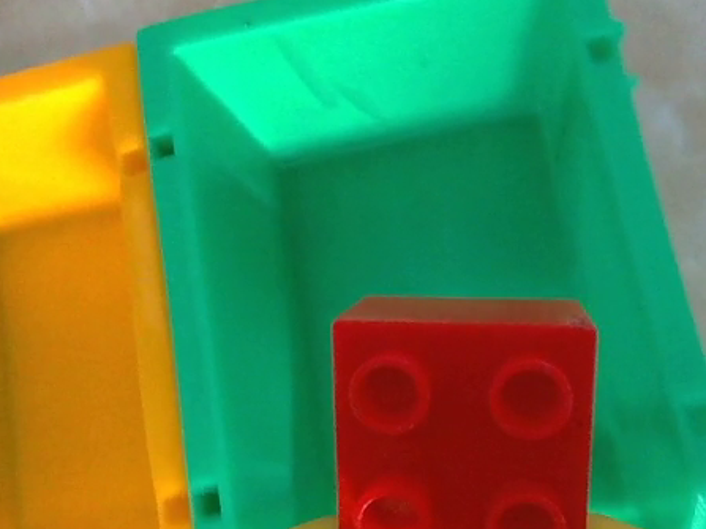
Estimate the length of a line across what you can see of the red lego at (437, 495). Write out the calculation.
True size ≈ 2.8 cm
Opposite edges: (340, 495), (586, 495)
Size in the image = 586 - 340 = 246 px
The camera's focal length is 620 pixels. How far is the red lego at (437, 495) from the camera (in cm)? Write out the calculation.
Depth = focal length * true size / size in the image = 620 * 2.8 / 246 = 7.1 cm
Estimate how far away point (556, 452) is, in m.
0.07
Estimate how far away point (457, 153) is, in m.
0.23
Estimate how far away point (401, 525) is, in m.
0.07
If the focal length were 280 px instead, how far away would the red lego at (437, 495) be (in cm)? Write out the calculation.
Depth = focal length * true size / size in the image = 280 * 2.8 / 246 = 3.2 cm
